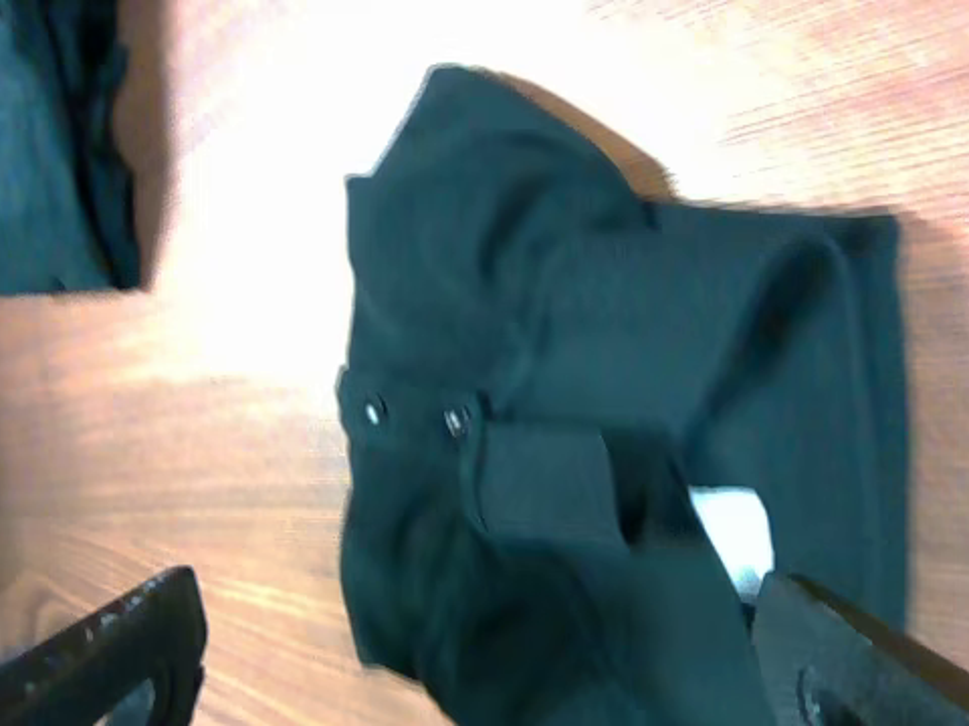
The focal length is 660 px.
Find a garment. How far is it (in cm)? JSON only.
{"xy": [624, 349], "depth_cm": 20.1}
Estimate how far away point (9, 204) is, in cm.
42.2
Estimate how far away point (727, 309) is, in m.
0.176
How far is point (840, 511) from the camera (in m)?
0.179
